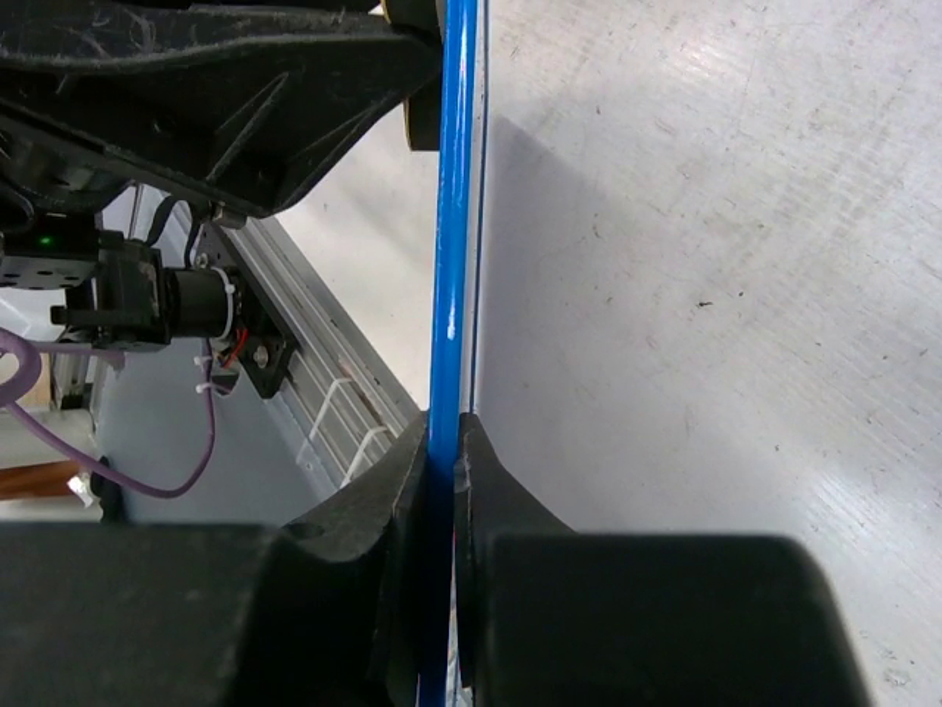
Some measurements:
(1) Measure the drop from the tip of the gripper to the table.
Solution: Approximately 14.0 cm.
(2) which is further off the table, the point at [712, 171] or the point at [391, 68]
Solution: The point at [391, 68].
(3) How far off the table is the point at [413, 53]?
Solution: Approximately 15.4 cm.
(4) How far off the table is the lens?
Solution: Approximately 24.3 cm.
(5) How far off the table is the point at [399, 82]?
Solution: Approximately 15.1 cm.
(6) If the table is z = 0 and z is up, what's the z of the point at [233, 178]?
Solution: Approximately 16.7 cm.
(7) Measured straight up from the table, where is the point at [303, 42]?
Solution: Approximately 17.3 cm.
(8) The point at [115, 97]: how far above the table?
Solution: Approximately 19.7 cm.
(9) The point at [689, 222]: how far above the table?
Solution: Approximately 0.0 cm.
